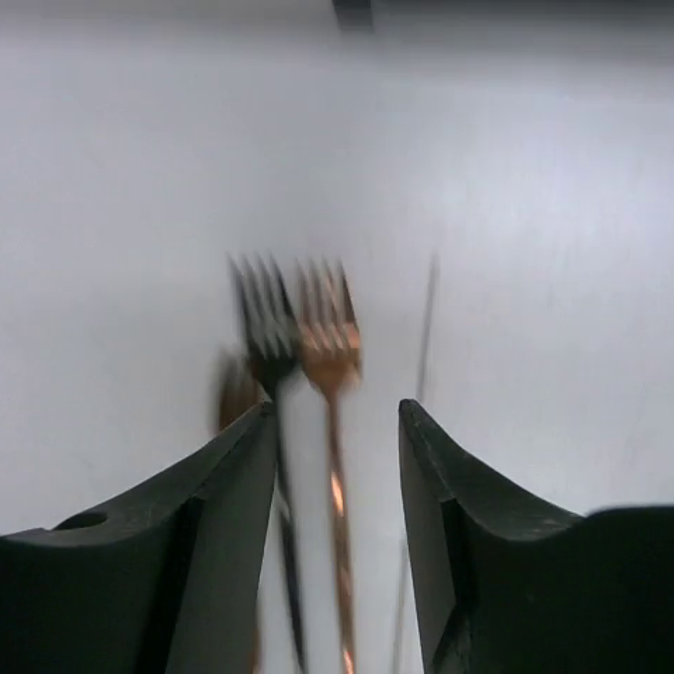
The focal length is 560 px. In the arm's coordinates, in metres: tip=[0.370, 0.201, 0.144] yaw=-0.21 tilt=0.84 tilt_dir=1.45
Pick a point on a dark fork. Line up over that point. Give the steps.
Dark fork: pixel (267, 316)
Where the gripper would land: (370, 373)
Offset right in the picture ≈ -0.047 m
Offset up in the picture ≈ 0.026 m
Picture right, in the arm's axes = (cos(yaw), sin(yaw)) = (cos(-0.21), sin(-0.21)) = (0.978, -0.208)
Picture up, in the arm's axes = (-sin(yaw), cos(yaw)) = (0.208, 0.978)
Move = offset right × picture right + offset up × picture up = -0.047 × (0.978, -0.208) + 0.026 × (0.208, 0.978) = (-0.041, 0.035) m
Target = tip + move = (0.370, 0.201) + (-0.041, 0.035) = (0.329, 0.236) m
Distance to move = √((-0.041)² + 0.035²) = 0.054 m
Already lined up (within 0.02 m)? 0.054 ≥ 0.02, so no
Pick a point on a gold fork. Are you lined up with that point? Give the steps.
Gold fork: pixel (330, 333)
Where the gripper would land: (370, 373)
Offset right in the picture ≈ -0.018 m
Offset up in the picture ≈ 0.018 m
Picture right, in the arm's axes = (cos(yaw), sin(yaw)) = (cos(-0.21), sin(-0.21)) = (0.978, -0.208)
Picture up, in the arm's axes = (-sin(yaw), cos(yaw)) = (0.208, 0.978)
Move = offset right × picture right + offset up × picture up = -0.018 × (0.978, -0.208) + 0.018 × (0.208, 0.978) = (-0.014, 0.021) m
Target = tip + move = (0.370, 0.201) + (-0.014, 0.021) = (0.356, 0.222) m
Distance to move = √((-0.014)² + 0.021²) = 0.025 m
Lined up (within 0.02 m)? 0.025 ≥ 0.02, so no
